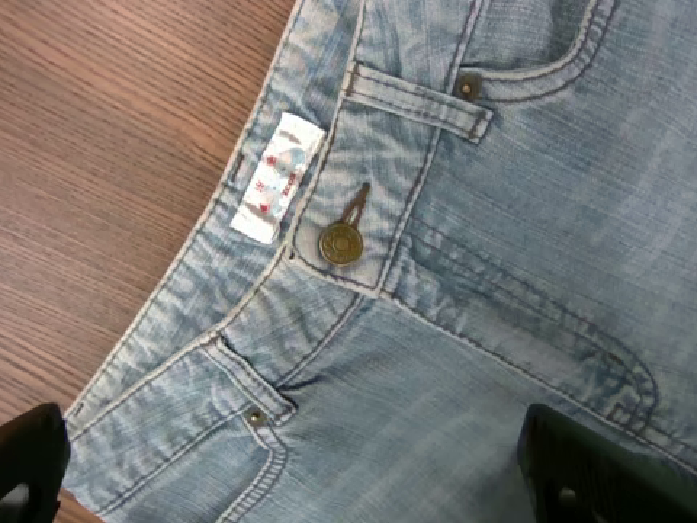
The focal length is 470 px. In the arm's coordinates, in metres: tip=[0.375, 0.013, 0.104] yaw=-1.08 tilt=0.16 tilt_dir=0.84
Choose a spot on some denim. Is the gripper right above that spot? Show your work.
Denim: at (549, 285)
Going straight down, the gripper lands at: (309, 258)
Offset right in the image ~ 0.104 m
Offset up in the image ~ -0.009 m
Image right, in the arm's axes = (cos(yaw), sin(yaw)) = (cos(-1.08), sin(-1.08)) = (0.471, -0.882)
Image up, in the arm's axes = (-sin(yaw), cos(yaw)) = (0.882, 0.471)
Move = offset right * image right + offset up * image up = 0.104 * (0.471, -0.882) + (-0.009) * (0.882, 0.471) = (0.041, -0.096) m
New position = tip + move = (0.375, 0.013) + (0.041, -0.096) = (0.416, -0.083) m
Distance to move = sqrt(0.041**2 + (-0.096)**2) = 0.104 m
Lined up (within 0.02 m)? 0.104 >= 0.02, so no
